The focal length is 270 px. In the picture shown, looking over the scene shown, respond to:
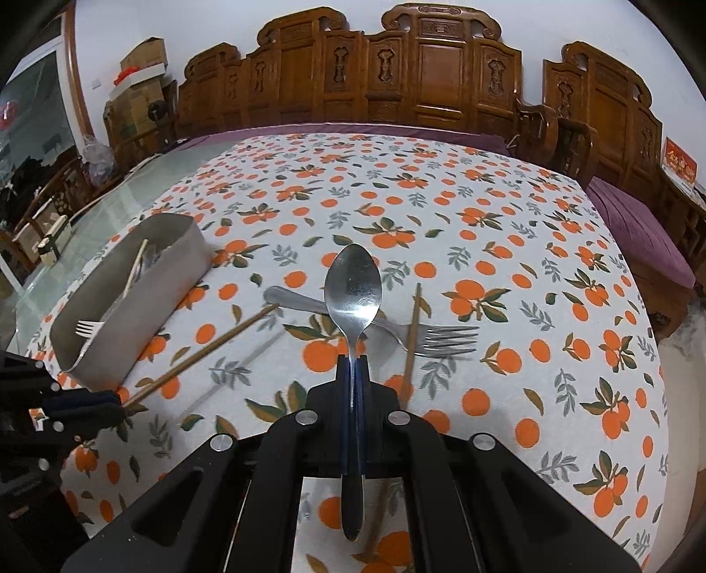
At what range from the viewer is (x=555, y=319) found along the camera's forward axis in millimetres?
193

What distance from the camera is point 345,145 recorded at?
49.6cm

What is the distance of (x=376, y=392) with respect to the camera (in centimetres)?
9.6

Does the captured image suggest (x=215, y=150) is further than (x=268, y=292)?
Yes

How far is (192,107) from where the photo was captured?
128.2 cm

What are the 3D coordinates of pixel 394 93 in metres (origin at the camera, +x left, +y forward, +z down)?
(-0.189, 0.933, -0.893)

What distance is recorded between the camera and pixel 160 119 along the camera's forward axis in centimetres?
117.3

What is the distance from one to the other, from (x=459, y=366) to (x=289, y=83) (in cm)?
149.5

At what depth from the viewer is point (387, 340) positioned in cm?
19.7

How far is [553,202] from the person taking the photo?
0.33 m

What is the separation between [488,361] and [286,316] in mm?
162

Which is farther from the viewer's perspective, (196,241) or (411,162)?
(411,162)

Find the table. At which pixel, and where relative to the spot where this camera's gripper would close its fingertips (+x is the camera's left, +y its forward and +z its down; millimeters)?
(552, 353), offset (-162, 44, 9)

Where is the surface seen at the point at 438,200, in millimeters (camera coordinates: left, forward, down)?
(-114, 324, -126)

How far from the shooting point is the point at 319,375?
0.18m

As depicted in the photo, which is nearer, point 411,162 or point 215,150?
point 411,162

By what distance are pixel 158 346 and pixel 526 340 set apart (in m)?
0.32

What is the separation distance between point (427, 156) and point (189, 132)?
184.3 cm
